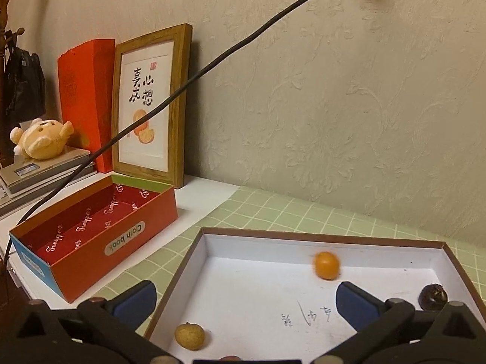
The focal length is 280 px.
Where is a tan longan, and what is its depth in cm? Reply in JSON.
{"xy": [190, 335], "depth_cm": 22.5}
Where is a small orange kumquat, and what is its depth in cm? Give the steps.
Location: (326, 265)
Edges: (326, 251), (326, 280)
Size in pixels = 280 - 251 = 29 px
Physical size ≈ 3.4 cm
Distance = focal length · physical size / size in pixels = 280 · 3.4 / 29 = 32.8 cm
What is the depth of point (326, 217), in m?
0.436
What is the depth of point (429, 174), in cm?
38.5
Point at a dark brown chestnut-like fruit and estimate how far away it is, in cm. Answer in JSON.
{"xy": [434, 296], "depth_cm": 25.1}
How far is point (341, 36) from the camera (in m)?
0.359
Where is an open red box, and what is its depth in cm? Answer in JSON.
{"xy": [120, 241], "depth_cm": 33.8}
